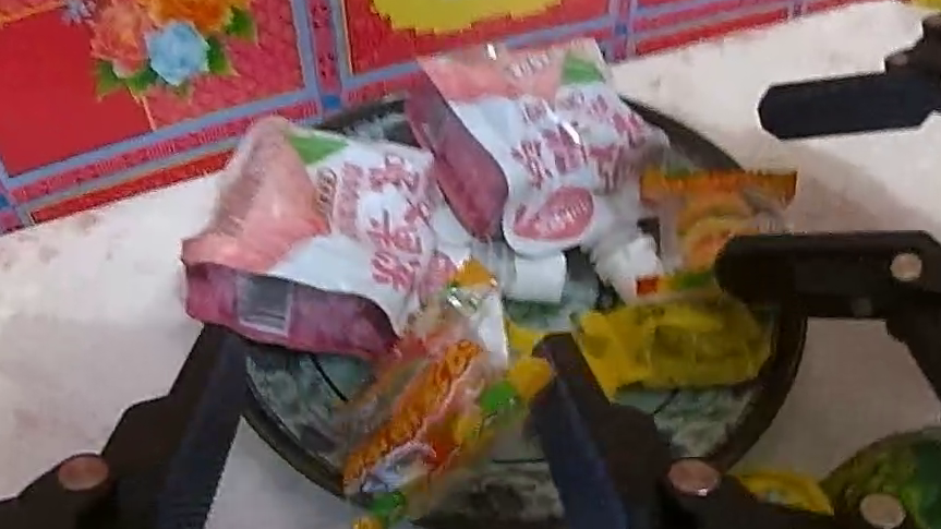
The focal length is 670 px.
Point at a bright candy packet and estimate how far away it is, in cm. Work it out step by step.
Location: (315, 247)
Edges: (213, 216), (428, 264)
Apparent size = sqrt((428 - 213)**2 + (264 - 216)**2) = 220 px
Actual size ~ 5.6 cm
Depth = focal length * actual size / apparent size = 670 * 5.6 / 220 = 17.1 cm
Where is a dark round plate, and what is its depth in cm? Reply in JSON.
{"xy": [298, 394], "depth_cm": 15.9}
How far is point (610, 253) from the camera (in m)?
0.178
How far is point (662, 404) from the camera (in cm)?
15.0
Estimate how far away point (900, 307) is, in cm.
10.4
